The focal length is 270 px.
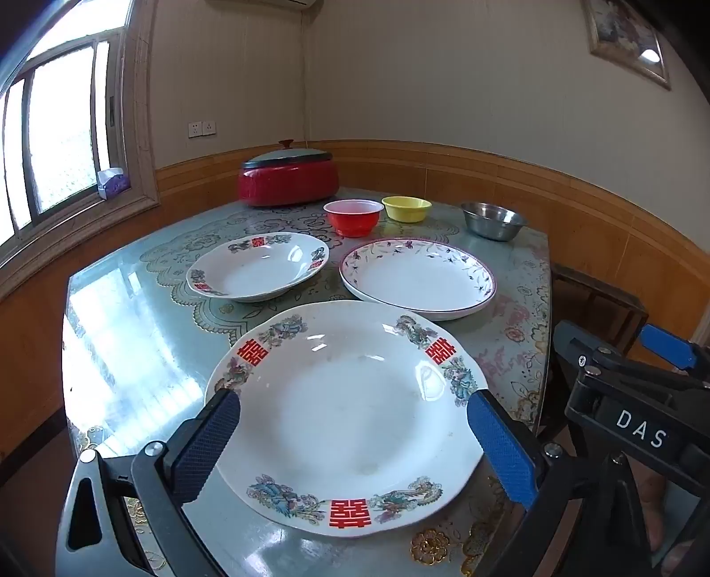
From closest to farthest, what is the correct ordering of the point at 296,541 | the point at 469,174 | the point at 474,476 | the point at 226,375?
the point at 296,541
the point at 474,476
the point at 226,375
the point at 469,174

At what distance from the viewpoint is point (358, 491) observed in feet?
0.44

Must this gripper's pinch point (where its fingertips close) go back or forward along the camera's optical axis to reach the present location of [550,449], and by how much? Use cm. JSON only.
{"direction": "back", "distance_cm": 6.8}

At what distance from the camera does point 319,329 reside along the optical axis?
0.24 meters

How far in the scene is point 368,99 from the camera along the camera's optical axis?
130.7 centimetres

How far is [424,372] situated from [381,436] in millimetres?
62

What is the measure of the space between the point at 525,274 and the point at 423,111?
1320 mm

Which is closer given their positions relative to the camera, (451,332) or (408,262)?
(451,332)

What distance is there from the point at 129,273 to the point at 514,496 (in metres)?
0.64

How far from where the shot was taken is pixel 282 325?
0.23m

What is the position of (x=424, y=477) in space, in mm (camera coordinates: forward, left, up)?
(130, -41, -95)

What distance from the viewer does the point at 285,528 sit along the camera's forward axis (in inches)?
4.96

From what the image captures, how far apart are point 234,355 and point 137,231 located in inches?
52.84

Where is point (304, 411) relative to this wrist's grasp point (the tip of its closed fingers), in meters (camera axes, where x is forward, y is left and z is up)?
(0.061, 0.036, -0.041)

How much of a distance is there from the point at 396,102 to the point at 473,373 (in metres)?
1.65

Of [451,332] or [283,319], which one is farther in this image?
[451,332]

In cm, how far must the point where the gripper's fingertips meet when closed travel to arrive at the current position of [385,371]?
9.6

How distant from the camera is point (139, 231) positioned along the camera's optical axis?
1.01m

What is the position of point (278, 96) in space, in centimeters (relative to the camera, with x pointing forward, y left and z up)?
(133.0, 49.4, 140.4)

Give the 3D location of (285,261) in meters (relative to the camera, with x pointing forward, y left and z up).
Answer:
(0.397, 0.102, 0.073)

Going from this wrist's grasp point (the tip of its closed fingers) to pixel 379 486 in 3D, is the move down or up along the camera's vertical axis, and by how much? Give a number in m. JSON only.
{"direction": "down", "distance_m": 0.068}

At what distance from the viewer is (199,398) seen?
20.7cm

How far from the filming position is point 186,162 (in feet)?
3.57

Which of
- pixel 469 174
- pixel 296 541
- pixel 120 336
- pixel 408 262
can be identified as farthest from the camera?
pixel 469 174

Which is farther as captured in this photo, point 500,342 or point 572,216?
point 572,216

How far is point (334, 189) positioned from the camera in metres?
0.80

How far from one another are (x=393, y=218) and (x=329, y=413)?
49.2cm
